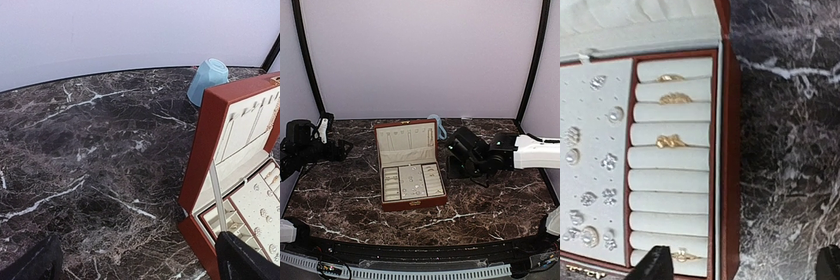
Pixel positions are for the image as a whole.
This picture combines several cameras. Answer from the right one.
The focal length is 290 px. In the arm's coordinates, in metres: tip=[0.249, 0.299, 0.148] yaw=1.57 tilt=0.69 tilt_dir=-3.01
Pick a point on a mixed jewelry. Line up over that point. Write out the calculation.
Mixed jewelry: at (573, 155)
Where the gripper would land: (764, 215)
Offset right in the picture ≈ -0.135 m
Offset up in the picture ≈ 0.042 m
Picture right, in the arm's axes = (cos(yaw), sin(yaw)) = (cos(1.57), sin(1.57)) = (0.001, 1.000)
Picture up, in the arm's axes = (-sin(yaw), cos(yaw)) = (-1.000, 0.001)
Move = offset right * picture right + offset up * picture up = -0.135 * (0.001, 1.000) + 0.042 * (-1.000, 0.001) = (-0.042, -0.135) m
Target = tip + move = (0.249, 0.299) + (-0.042, -0.135) = (0.207, 0.164) m
Distance to move = sqrt((-0.042)^2 + (-0.135)^2) = 0.141 m
Lined up before moving (within 0.02 m)? 0.141 >= 0.02, so no
